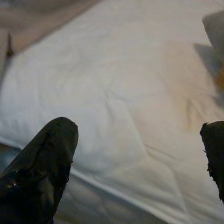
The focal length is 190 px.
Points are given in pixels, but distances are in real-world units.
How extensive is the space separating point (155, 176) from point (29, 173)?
254 millimetres

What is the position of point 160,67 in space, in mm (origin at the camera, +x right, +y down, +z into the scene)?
(103, -96, 397)

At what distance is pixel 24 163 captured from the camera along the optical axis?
64mm

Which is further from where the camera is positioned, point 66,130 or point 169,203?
point 169,203

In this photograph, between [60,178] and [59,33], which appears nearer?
[60,178]

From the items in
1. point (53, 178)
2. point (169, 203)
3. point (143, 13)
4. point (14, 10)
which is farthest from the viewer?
point (143, 13)

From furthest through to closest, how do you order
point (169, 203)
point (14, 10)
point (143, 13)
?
point (143, 13) > point (14, 10) > point (169, 203)

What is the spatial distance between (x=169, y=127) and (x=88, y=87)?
0.158 metres

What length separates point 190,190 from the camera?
0.896 ft

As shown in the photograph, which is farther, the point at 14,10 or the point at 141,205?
the point at 14,10

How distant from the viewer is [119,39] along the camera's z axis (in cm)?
46.9

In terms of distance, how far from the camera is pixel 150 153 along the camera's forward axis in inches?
11.41

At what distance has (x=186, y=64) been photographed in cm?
40.8

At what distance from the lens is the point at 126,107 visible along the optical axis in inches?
12.76

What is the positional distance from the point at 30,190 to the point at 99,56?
382 mm

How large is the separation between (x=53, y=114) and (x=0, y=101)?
0.095 metres

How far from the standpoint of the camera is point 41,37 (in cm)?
46.7

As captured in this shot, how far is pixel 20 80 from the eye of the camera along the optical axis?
0.358 meters

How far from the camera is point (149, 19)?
56.5cm

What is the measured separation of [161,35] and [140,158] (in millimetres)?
354

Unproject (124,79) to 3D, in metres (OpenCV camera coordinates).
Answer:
(0.024, -0.062, 0.364)

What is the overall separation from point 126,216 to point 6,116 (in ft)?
0.871

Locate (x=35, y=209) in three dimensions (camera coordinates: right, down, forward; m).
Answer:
(-0.024, 0.031, 0.063)
